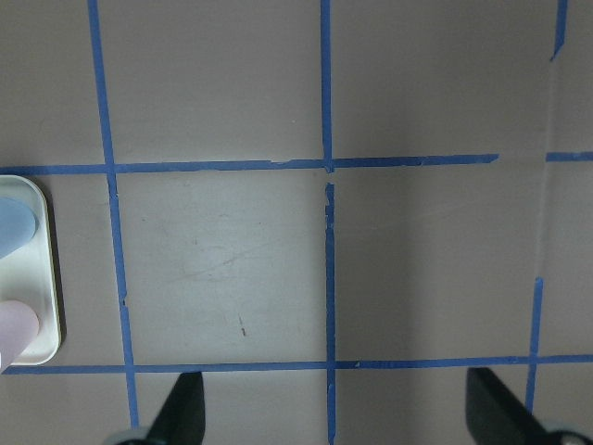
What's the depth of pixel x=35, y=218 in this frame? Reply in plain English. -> Around 47.5 cm.
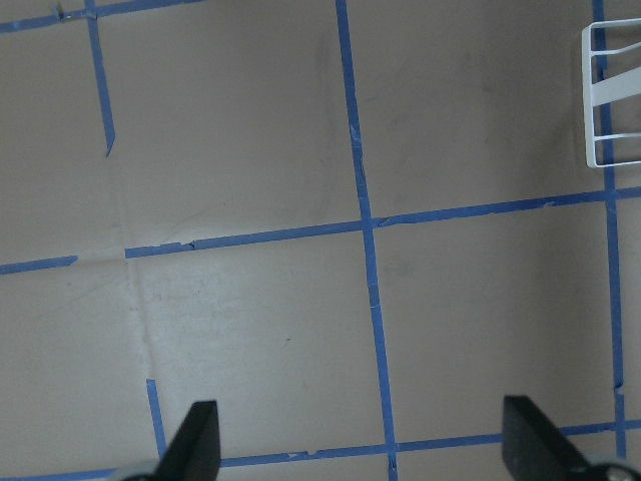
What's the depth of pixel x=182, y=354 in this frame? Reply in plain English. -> Around 49.2 cm.
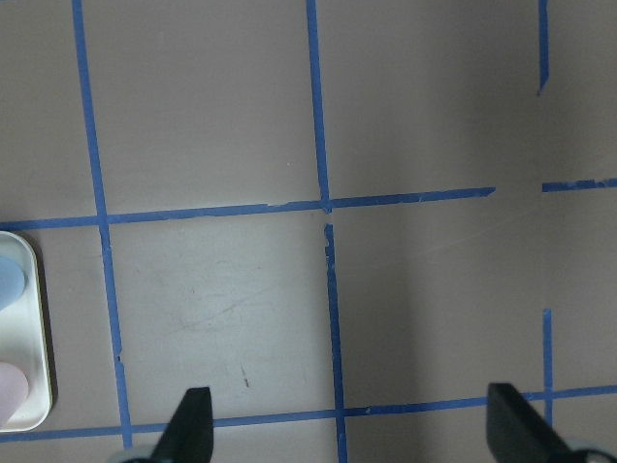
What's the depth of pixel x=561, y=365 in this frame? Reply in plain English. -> Around 51.1 cm.
